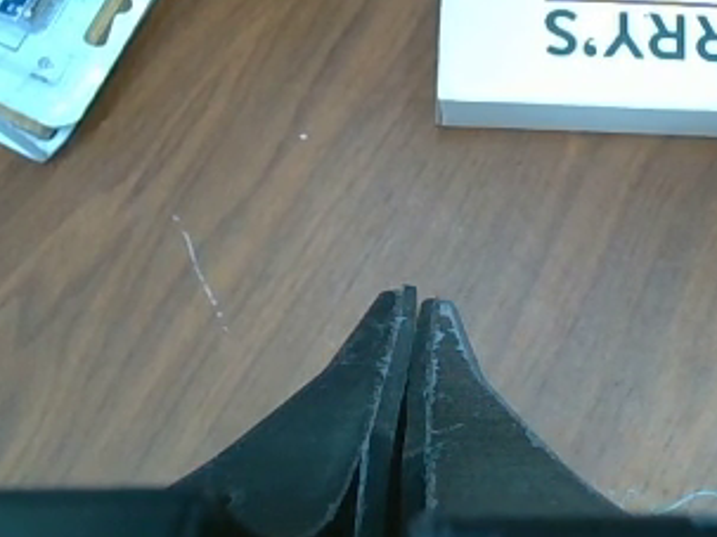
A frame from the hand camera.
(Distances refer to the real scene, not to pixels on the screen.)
I want to know how far pixel (266,410) is from pixel (486,386).
21.9 cm
Estimate how far from the lens pixel (538,320) is.
31.1 cm
Compute the norm of the vector from pixel (154,422) to pixel (150,36).
13.7 cm
Distance from pixel (559,20) to pixel (344,235)?
10.3 cm
